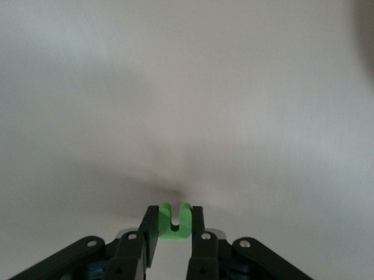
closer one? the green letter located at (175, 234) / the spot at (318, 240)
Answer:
the green letter located at (175, 234)
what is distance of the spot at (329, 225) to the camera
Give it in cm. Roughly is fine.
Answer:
19 cm
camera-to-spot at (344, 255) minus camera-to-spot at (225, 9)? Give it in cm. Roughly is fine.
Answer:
4 cm
